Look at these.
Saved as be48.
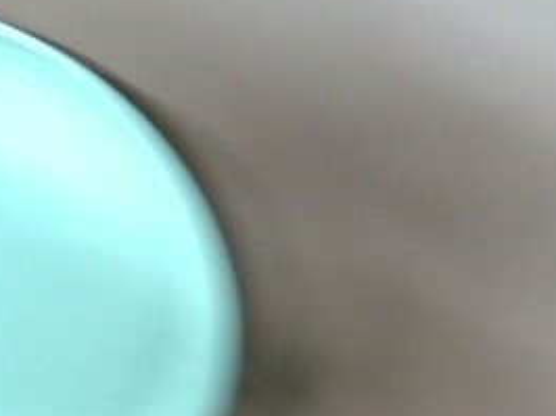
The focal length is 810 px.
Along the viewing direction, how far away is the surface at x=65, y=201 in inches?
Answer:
11.4in.
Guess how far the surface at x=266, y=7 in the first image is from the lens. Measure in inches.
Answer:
10.5in.
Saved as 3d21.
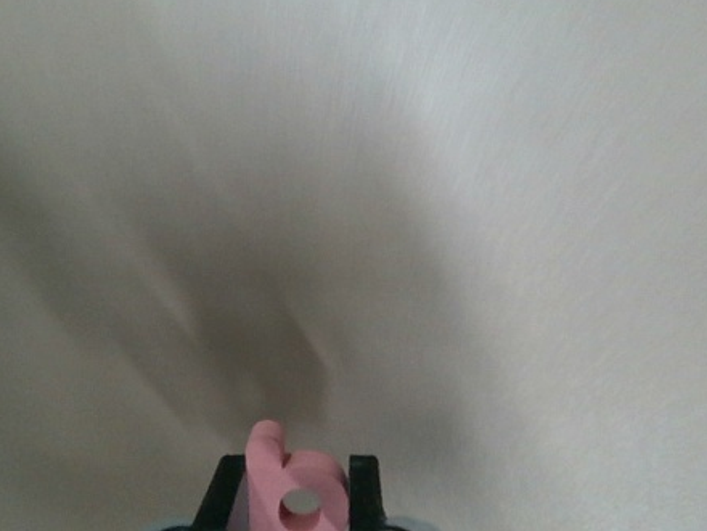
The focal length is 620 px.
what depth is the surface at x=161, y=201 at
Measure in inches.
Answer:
6.3in.
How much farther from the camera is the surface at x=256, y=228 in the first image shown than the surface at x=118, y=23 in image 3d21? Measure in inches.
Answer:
5.3in.
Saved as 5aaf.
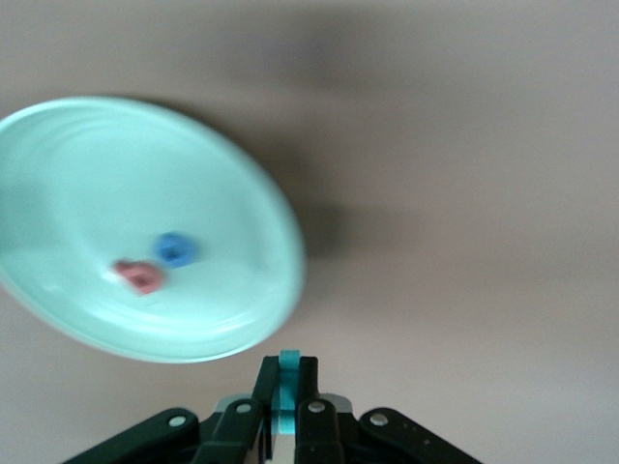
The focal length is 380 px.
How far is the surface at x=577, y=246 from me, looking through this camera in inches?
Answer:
9.6in.
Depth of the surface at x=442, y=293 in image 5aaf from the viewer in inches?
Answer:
10.7in.
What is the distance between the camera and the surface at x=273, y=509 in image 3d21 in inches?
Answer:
5.8in.
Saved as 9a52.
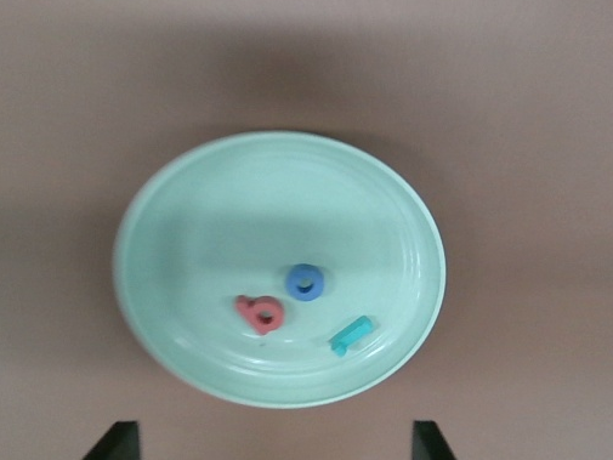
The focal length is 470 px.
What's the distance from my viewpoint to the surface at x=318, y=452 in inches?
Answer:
15.3in.
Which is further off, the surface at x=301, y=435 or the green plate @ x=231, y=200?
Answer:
The surface at x=301, y=435.
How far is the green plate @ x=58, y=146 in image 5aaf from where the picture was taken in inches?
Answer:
8.3in.
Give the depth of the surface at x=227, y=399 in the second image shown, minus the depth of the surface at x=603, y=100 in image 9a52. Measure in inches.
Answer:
-3.6in.
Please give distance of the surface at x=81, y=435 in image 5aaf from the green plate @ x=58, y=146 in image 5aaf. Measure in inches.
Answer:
13.9in.
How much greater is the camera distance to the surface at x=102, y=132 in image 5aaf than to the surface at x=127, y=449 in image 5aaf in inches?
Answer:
4.4in.
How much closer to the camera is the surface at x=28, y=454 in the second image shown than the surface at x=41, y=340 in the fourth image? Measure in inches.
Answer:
6.3in.
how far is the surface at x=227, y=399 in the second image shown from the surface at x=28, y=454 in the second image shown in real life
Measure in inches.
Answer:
2.3in.
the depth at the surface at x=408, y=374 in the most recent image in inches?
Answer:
13.8in.
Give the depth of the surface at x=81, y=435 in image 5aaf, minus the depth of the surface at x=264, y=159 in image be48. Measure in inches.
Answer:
5.2in.
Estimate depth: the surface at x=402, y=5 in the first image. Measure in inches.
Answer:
10.2in.
